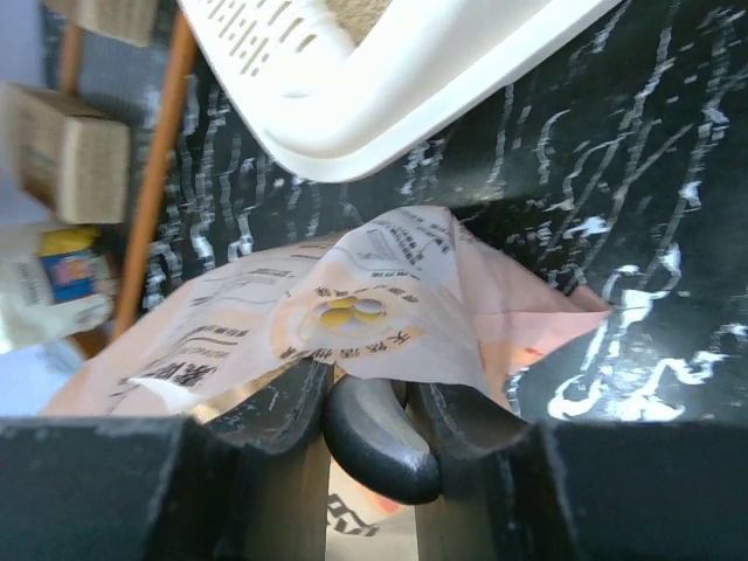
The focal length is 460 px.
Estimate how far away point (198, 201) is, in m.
0.432
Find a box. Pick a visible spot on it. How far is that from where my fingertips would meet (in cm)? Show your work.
Where the fingertips would meet: at (373, 345), depth ≈ 14.9 cm
Box: at (66, 151), depth ≈ 41.0 cm
Forward = object depth − fingertip depth = 41.0 − 14.9 = 26.1 cm
Right of the fingertips ≈ -28.2 cm
Down from the fingertips ≈ -14.1 cm
Distance = √(forward² + right² + down²) = √(26.1² + (-28.2)² + (-14.1)²) = 40.9 cm
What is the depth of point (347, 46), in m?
0.226
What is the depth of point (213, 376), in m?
0.138
